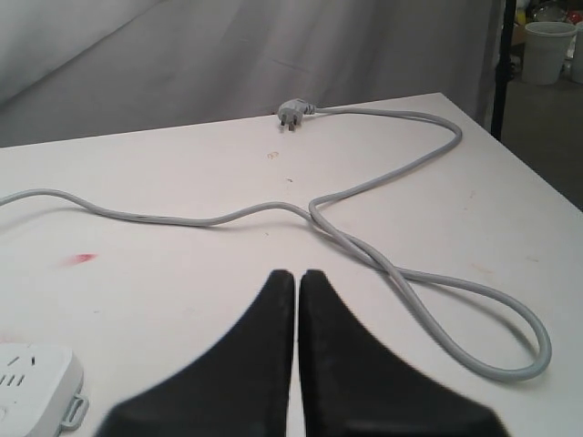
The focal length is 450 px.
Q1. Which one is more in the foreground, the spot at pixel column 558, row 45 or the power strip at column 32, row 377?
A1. Closer: the power strip at column 32, row 377

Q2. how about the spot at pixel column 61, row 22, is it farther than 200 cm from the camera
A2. no

